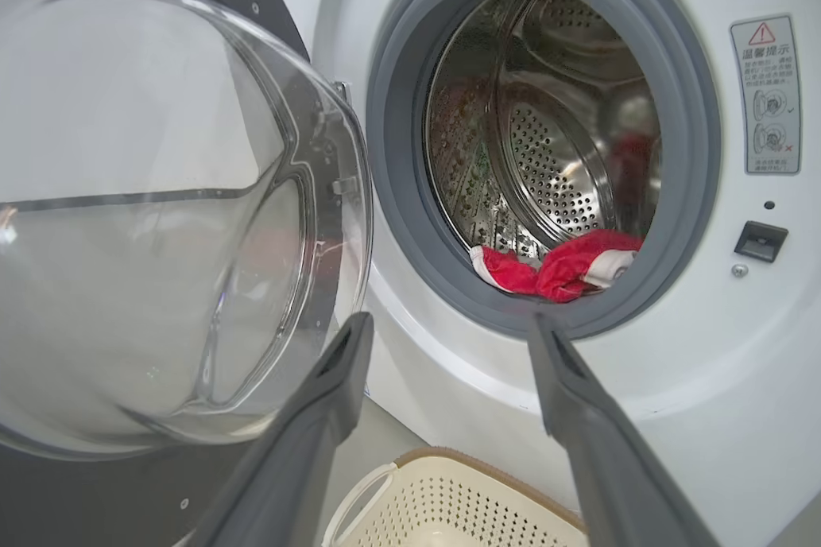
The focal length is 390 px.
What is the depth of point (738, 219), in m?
0.241
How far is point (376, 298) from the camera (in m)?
0.544
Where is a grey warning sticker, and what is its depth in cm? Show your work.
Position in the image: (766, 95)
Edge pixels: (760, 19), (778, 174)
Size in pixels = sqrt((778 - 760)^2 + (174 - 19)^2) = 156 px
Physical size ≈ 8.3 cm
Depth = focal length * physical size / size in pixels = 390 * 8.3 / 156 = 20.8 cm
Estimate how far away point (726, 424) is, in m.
0.282
